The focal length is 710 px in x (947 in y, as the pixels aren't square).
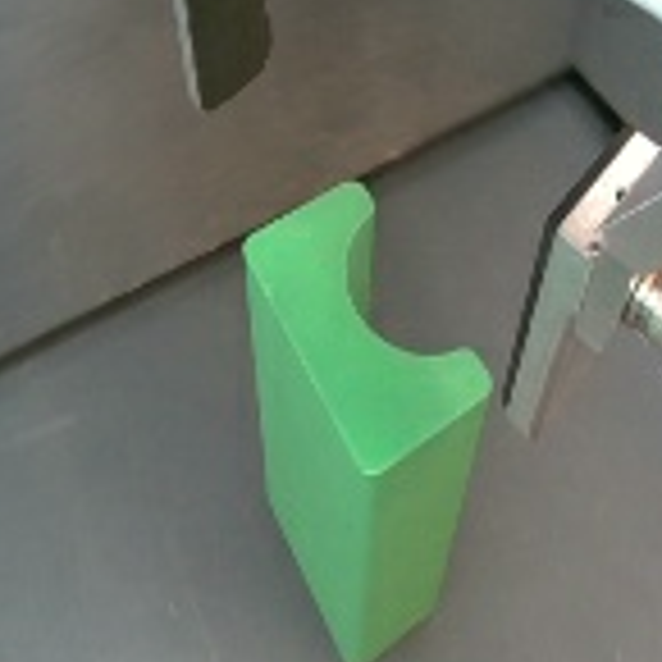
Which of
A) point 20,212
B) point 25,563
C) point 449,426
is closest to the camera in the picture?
point 449,426

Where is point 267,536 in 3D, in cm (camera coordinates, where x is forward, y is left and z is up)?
(25.1, 2.3, -5.5)

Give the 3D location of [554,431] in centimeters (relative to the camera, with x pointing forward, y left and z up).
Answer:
(27.2, -8.6, -2.9)

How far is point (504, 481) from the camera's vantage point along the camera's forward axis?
10.36 inches

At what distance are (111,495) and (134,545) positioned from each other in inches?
0.72

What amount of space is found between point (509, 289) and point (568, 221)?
0.198 metres

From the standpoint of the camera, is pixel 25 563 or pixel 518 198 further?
pixel 518 198

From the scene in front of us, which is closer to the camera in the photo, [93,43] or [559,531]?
[559,531]

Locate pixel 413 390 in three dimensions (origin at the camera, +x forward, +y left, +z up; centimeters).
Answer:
(16.0, -1.9, -1.0)

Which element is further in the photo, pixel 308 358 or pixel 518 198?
pixel 518 198

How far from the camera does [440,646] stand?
0.770ft

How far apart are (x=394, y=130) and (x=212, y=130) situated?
0.276 ft

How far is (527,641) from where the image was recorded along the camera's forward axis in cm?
23.5

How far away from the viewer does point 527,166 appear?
1.112 ft

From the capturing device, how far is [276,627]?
23.6cm

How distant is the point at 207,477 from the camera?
0.262 meters

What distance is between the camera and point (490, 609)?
0.789 ft

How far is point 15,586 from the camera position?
0.242m

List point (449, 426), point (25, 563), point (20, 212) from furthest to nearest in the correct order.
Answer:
point (20, 212) > point (25, 563) > point (449, 426)

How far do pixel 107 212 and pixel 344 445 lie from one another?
0.167 m

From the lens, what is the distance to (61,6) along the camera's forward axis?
27.0cm

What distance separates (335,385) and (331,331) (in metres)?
0.012

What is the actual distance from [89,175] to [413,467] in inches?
7.02
